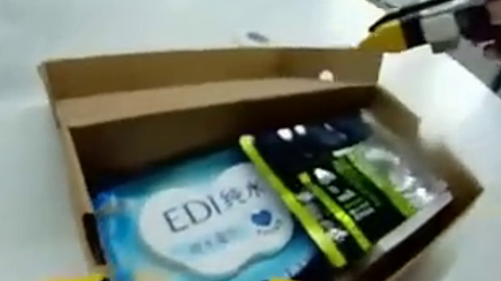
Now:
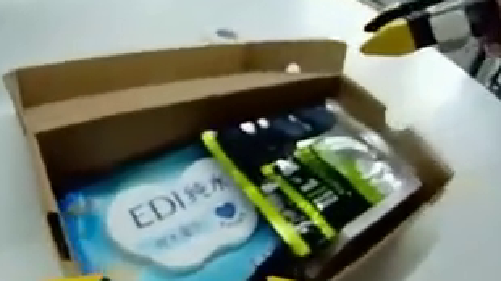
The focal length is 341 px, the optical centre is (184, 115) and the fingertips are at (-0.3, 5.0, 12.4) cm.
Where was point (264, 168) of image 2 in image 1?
[302, 176]
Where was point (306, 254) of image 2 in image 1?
[342, 265]
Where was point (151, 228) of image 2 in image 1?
[185, 233]
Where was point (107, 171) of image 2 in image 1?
[139, 172]
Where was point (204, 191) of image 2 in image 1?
[240, 197]
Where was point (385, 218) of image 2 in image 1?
[418, 232]
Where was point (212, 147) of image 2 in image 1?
[250, 152]
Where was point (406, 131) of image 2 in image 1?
[438, 144]
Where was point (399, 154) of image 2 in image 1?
[431, 167]
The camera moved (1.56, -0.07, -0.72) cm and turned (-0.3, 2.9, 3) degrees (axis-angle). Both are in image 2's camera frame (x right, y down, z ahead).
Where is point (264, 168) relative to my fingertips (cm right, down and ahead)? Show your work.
In image 1: (302, 176)
Lens distortion: too large to triangulate
Depth ≈ 23.9 cm
Right of the camera ≈ 5.8 cm
Down from the camera ≈ 3.8 cm
From the fingertips = (right, down, depth) - fingertips = (5.8, 3.8, 23.9) - (-0.3, 5.0, 12.4) = (6.1, -1.2, 11.5) cm
Between the fingers? no
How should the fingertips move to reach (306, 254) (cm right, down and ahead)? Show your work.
In image 1: (342, 265)
Lens distortion: too large to triangulate
Depth ≈ 18.3 cm
Right of the camera ≈ 7.3 cm
Down from the camera ≈ 8.3 cm
From the fingertips = (right, down, depth) - fingertips = (7.3, 8.3, 18.3) - (-0.3, 5.0, 12.4) = (7.6, 3.3, 5.9) cm
Between the fingers? no
